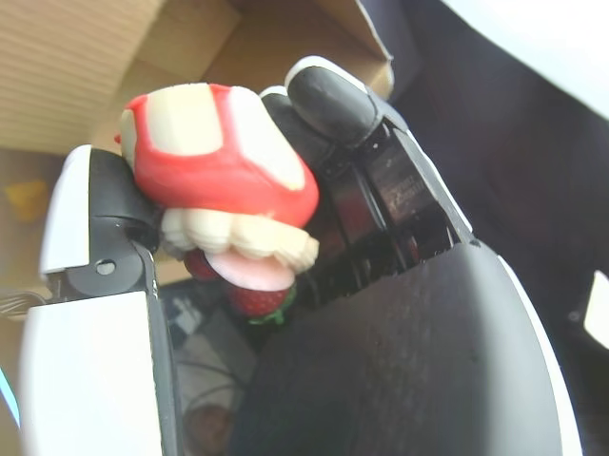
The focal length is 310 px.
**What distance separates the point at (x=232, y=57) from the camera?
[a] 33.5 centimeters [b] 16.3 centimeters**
a

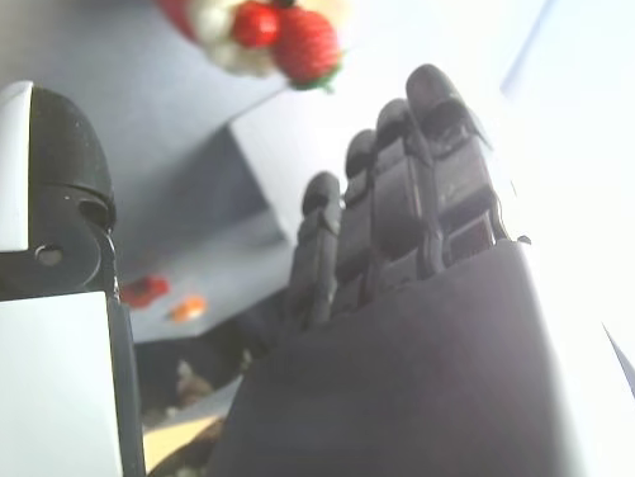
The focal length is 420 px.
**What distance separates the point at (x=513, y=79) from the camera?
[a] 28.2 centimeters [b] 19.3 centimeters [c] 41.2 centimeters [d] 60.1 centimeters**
c

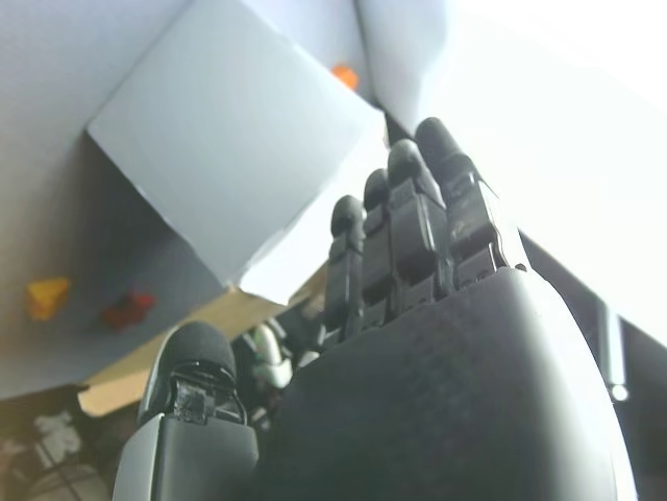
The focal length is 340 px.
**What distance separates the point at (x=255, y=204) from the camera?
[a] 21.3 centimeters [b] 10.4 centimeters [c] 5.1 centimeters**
a

